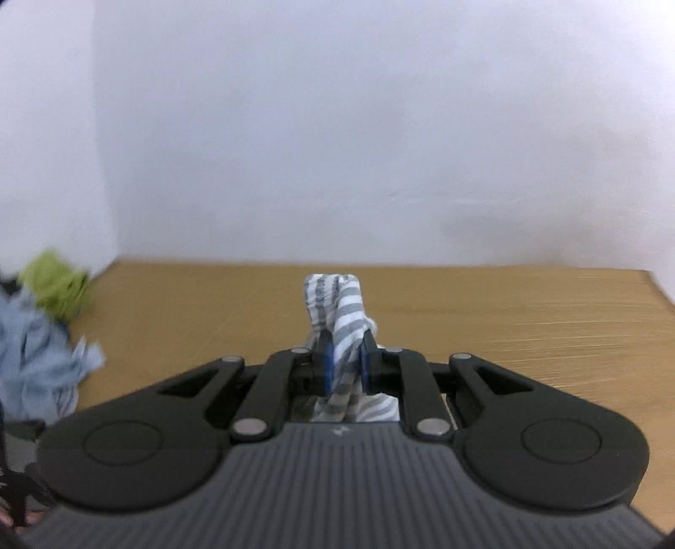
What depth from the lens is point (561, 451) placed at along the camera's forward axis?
0.150ft

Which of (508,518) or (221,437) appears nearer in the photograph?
(508,518)

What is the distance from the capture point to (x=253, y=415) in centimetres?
6.5

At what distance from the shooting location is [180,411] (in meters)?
0.06

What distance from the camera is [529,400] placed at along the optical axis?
2.54 inches

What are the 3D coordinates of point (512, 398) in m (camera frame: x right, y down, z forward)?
(0.042, 0.027, 0.067)

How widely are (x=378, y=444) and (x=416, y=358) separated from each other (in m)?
0.05

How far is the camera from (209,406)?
0.219 feet

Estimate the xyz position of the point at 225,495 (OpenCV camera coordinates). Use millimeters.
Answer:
(-20, 34, 41)

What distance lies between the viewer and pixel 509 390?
78mm

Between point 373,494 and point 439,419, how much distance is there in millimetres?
26

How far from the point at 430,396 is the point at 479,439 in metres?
0.02

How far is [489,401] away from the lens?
2.65 inches

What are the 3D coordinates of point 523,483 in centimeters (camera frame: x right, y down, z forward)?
(3.2, 3.4, 4.1)

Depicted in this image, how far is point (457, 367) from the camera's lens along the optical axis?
0.293 ft

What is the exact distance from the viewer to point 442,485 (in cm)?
4.4

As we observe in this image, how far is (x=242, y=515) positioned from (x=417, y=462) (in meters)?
0.03

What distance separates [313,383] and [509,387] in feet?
0.20

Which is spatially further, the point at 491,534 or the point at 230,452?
the point at 230,452
